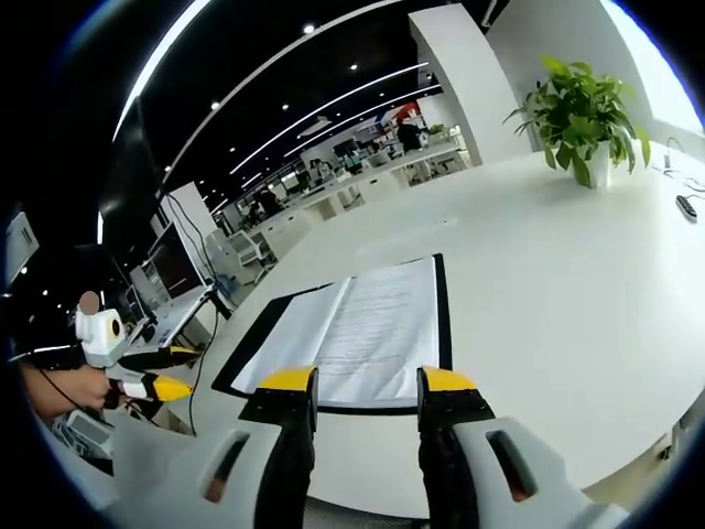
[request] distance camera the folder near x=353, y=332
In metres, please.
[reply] 0.35 metres
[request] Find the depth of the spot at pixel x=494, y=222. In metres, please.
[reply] 0.46 metres
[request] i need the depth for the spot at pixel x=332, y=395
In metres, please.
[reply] 0.26 metres
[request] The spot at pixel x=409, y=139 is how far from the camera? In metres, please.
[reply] 3.97 metres
